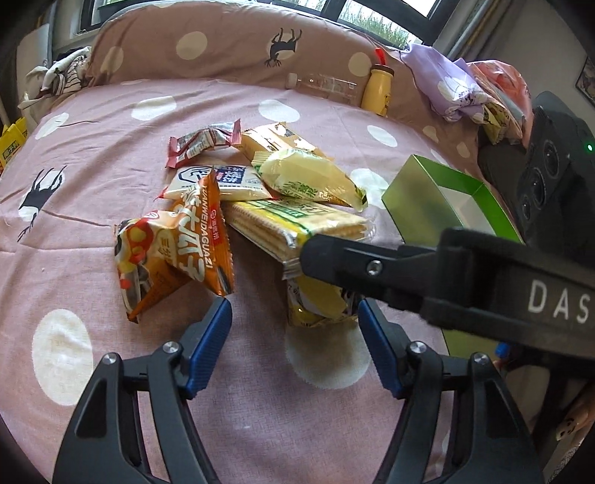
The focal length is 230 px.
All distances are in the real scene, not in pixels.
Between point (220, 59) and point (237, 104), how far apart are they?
0.697 ft

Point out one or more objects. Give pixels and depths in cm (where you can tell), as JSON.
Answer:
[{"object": "orange snack bag", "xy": [139, 256], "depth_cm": 10.7}, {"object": "blue shield logo", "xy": [223, 178], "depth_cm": 18.2}, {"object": "brown dotted pillow", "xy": [223, 47]}, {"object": "red cap", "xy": [380, 56], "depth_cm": 41.8}, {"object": "orange seed bag", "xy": [201, 238], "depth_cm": 11.4}]

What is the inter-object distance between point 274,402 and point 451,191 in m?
0.353

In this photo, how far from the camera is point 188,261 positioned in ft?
0.353

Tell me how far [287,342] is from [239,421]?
6.4 cm

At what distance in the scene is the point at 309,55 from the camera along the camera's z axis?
1.336 ft

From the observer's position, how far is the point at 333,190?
18.1 centimetres

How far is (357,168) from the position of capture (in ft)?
0.966

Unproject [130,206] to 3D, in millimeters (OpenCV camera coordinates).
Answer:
(-149, -32, 164)

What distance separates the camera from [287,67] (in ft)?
1.374

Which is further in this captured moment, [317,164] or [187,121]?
[187,121]

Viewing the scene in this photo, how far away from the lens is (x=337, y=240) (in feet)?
0.297

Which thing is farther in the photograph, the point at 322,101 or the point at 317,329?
the point at 322,101

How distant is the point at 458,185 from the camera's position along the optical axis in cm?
28.3

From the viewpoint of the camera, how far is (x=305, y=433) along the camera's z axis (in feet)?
0.354

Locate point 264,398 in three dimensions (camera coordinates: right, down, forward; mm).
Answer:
(-21, 97, 118)

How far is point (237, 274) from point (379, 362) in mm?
116

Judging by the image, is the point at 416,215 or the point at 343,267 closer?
the point at 343,267
